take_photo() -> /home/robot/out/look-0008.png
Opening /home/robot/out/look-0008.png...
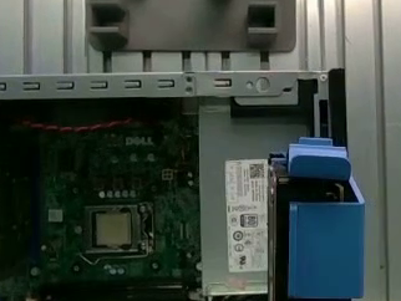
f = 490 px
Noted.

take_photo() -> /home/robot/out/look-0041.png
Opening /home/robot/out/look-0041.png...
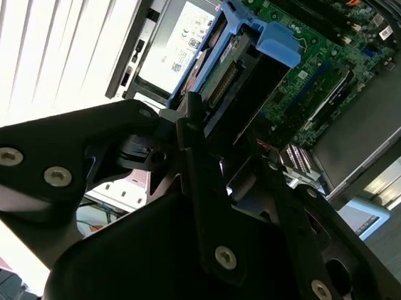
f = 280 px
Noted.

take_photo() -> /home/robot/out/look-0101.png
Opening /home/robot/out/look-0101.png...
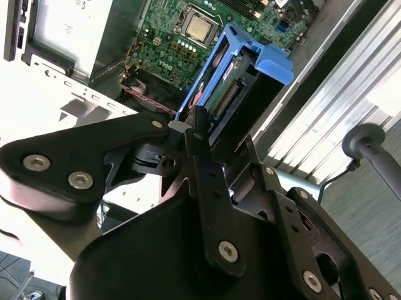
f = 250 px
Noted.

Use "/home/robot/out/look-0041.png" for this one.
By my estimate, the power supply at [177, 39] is 30.8 centimetres from the camera.
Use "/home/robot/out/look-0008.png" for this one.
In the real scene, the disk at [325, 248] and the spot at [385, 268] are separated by 41.1 centimetres, point to point.
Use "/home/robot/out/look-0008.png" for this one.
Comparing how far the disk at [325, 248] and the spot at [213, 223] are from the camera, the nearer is the disk at [325, 248].
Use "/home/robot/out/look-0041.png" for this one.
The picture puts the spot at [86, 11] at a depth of 44.2 centimetres.
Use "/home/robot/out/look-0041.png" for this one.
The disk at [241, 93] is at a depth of 12.9 centimetres.
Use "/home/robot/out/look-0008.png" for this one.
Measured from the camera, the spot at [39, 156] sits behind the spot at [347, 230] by 37.9 centimetres.
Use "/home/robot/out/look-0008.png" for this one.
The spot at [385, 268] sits 49.0 centimetres from the camera.
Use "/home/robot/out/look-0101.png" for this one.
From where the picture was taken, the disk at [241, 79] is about 12.6 centimetres away.
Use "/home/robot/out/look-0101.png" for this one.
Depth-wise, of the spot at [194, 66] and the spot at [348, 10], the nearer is the spot at [348, 10].
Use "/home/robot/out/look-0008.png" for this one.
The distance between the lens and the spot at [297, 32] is 49.5 centimetres.
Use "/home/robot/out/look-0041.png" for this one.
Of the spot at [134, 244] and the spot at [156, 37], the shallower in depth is the spot at [134, 244].
